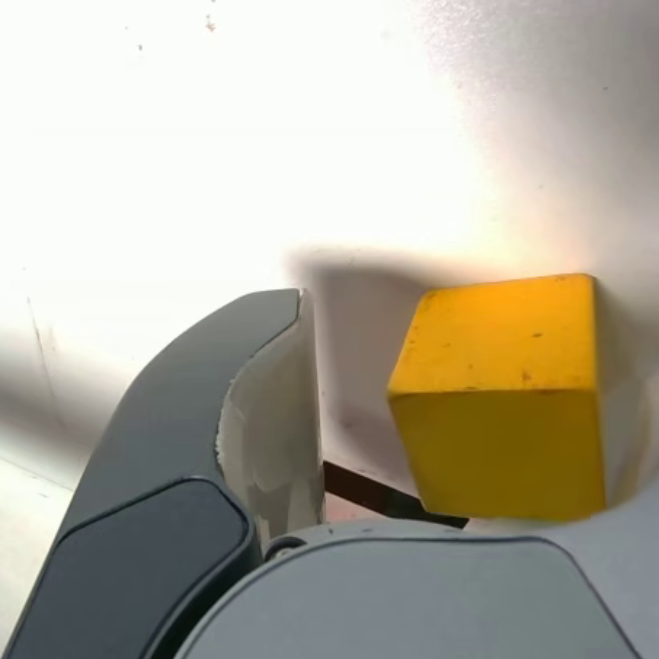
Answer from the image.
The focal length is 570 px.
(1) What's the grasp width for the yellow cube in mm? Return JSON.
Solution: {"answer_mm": 38}
